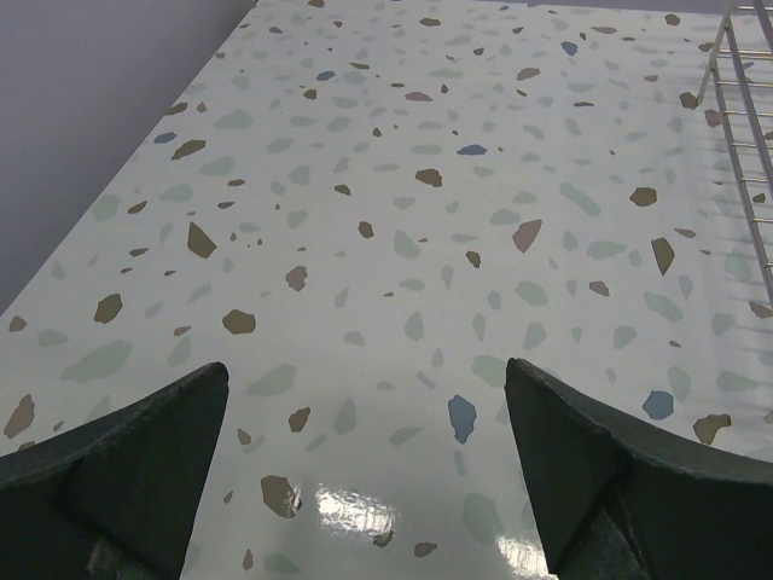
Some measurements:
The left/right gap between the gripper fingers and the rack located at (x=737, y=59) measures 8.2 inches right.
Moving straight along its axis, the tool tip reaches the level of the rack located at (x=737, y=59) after 7.8 inches.
